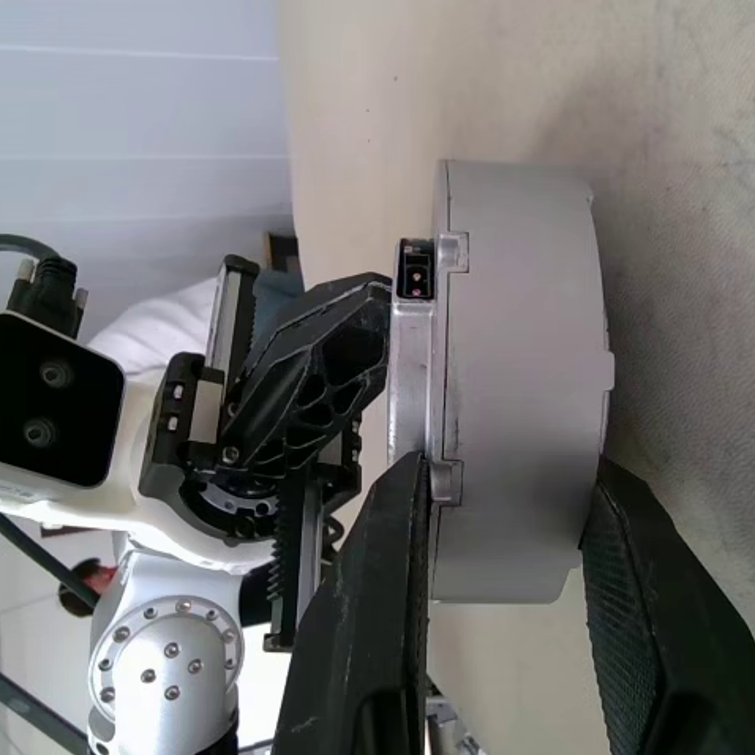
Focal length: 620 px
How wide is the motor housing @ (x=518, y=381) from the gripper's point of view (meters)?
0.03 m wide.

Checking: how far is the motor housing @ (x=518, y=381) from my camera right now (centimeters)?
It's roughly 8 cm from the lens.

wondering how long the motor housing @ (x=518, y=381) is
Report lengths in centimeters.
It comes to about 7 cm.

